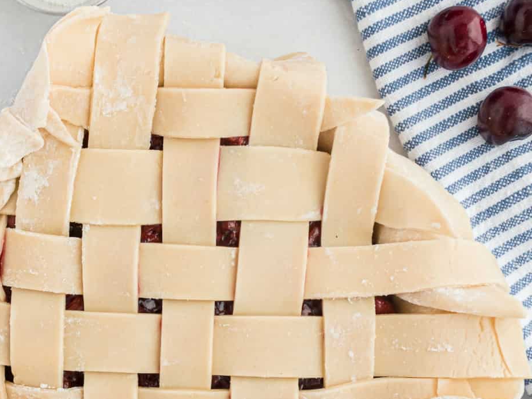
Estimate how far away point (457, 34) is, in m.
0.73
